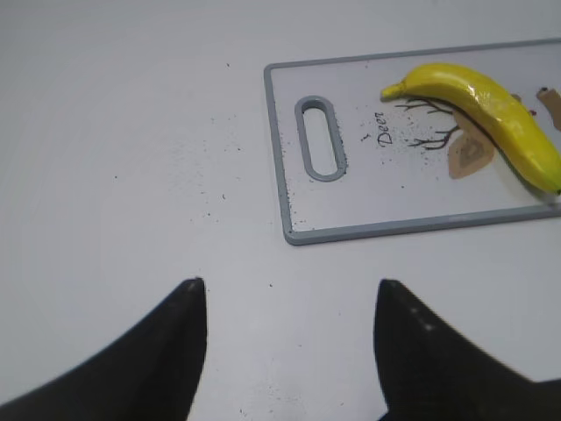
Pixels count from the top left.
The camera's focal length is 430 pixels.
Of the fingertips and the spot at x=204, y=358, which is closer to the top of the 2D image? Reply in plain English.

The fingertips are nearer the top of the 2D image than the spot at x=204, y=358.

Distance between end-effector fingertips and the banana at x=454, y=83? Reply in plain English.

The gap is 0.377 m.

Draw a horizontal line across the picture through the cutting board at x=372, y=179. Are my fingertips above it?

No.

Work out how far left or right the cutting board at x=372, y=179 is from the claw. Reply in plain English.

Best guess: 0.079 m right.

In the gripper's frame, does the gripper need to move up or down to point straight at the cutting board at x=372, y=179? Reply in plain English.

It's down.

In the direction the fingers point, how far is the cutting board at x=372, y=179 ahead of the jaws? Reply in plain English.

That'd be 0.280 m.

